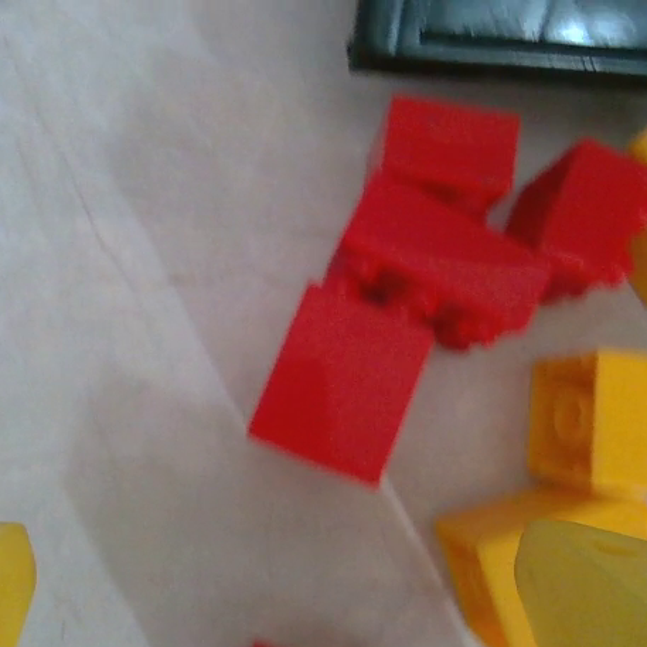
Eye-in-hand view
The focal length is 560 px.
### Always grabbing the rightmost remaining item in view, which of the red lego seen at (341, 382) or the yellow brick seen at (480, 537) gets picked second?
the red lego

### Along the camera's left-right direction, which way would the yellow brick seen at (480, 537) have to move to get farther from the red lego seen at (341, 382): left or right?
right

